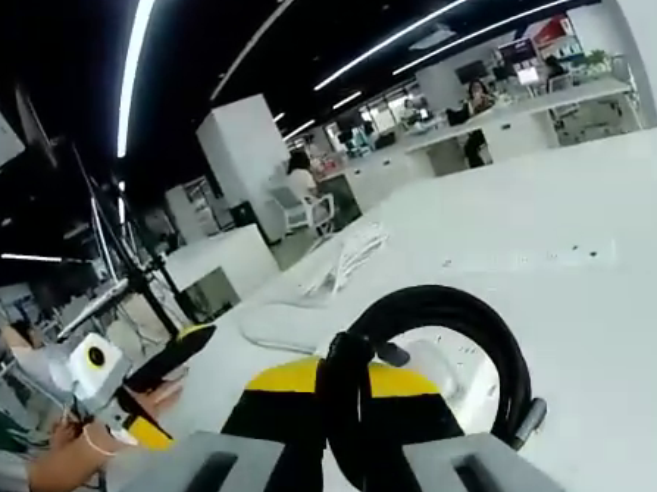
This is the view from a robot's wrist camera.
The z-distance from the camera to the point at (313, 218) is 3.268 meters.
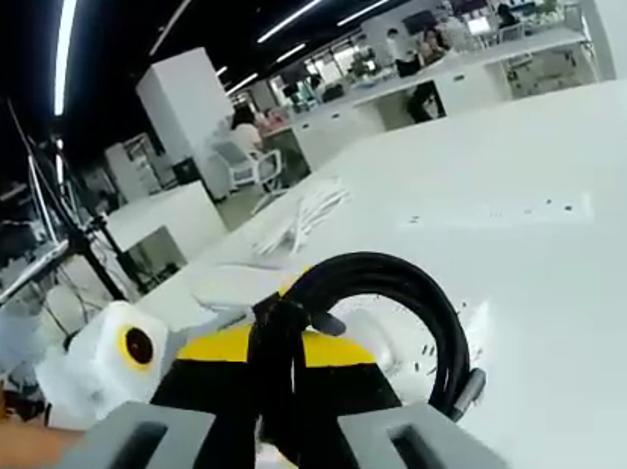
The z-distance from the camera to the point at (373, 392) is 0.078 meters.
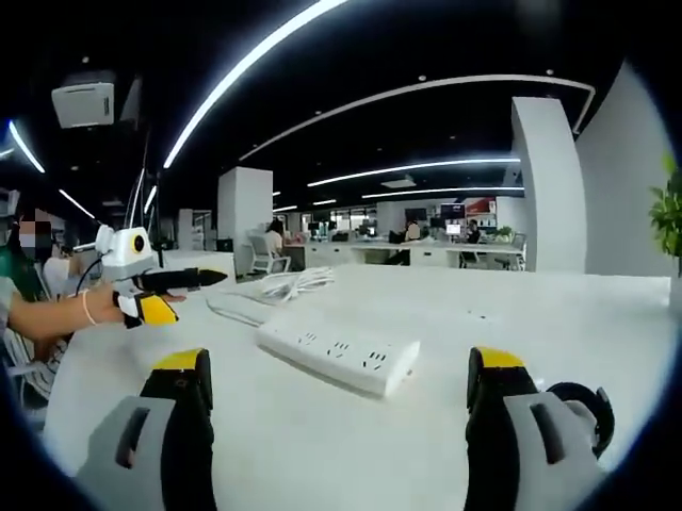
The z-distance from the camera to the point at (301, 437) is 0.136 meters.
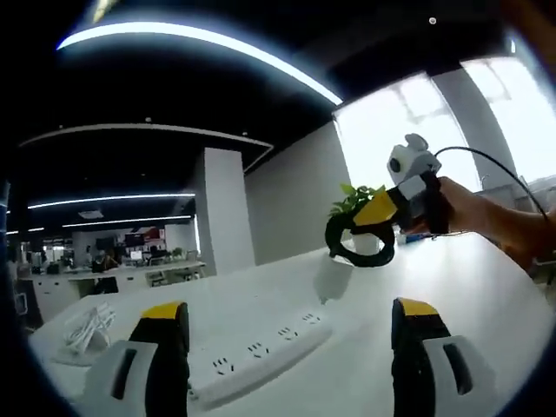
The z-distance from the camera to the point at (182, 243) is 4.489 meters.
